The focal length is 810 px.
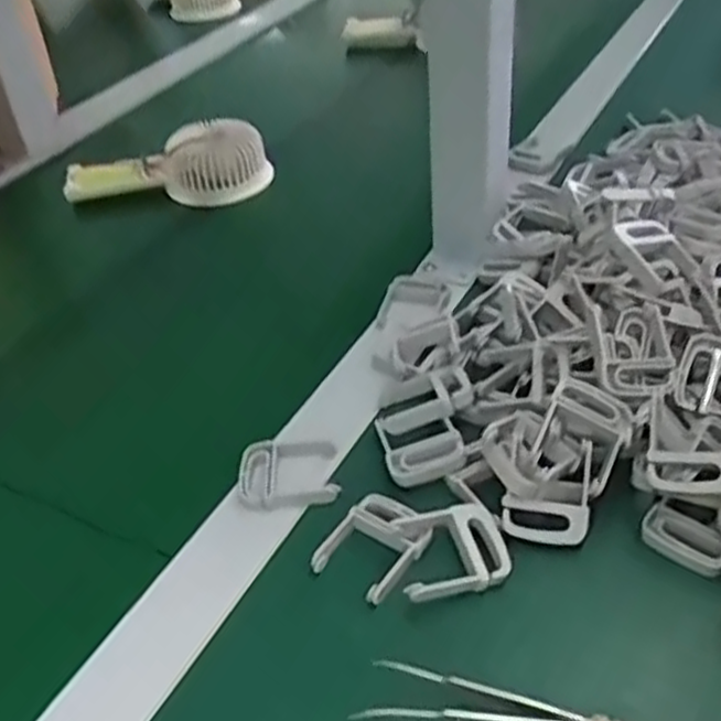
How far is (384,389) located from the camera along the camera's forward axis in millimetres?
451

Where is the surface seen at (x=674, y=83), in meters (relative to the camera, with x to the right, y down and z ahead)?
(0.465, -0.411, 1.206)

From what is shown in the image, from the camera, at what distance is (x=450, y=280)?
0.549 meters

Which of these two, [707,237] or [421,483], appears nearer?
[421,483]

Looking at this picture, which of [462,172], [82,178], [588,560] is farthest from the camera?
[82,178]

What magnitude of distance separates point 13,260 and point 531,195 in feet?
1.515

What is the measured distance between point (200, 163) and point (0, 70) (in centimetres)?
20.4

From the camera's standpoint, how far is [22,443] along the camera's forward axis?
0.763 meters

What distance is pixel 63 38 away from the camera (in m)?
1.421

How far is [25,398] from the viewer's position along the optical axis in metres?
0.762

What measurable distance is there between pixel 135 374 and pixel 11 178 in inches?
8.21

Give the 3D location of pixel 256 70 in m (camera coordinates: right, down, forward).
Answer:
(-0.136, -0.380, 1.063)

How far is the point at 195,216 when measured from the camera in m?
0.662

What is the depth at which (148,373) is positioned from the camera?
72.9cm

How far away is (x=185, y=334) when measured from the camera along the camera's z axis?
0.704 meters

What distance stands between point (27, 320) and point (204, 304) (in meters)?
0.184

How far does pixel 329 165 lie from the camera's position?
3.684 feet

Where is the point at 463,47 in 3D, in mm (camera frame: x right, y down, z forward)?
(61, -184, 480)

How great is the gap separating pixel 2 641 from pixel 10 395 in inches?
8.80

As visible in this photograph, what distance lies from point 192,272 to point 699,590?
0.469m

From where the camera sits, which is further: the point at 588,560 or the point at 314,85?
the point at 314,85

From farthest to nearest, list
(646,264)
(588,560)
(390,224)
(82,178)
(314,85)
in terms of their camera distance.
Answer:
(390,224) → (314,85) → (82,178) → (646,264) → (588,560)

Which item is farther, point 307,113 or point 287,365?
point 307,113
